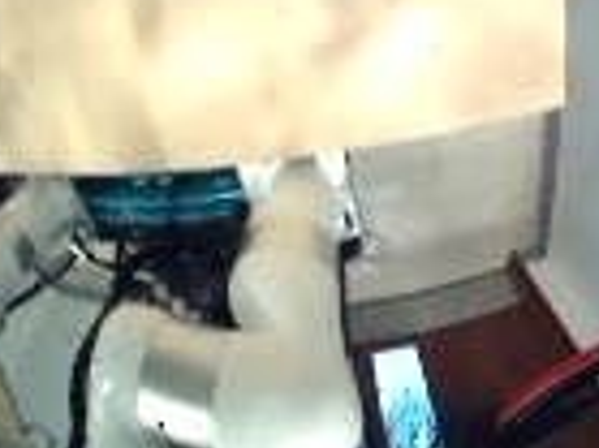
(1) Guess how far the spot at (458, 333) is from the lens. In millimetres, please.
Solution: about 1530 millimetres
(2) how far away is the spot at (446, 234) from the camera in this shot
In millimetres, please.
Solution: about 1455 millimetres
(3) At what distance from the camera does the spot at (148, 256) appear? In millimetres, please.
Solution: about 620 millimetres
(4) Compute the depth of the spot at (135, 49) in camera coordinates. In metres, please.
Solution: about 0.329 metres
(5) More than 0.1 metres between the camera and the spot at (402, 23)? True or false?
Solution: true
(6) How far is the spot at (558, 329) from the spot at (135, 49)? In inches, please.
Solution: about 62.4 inches
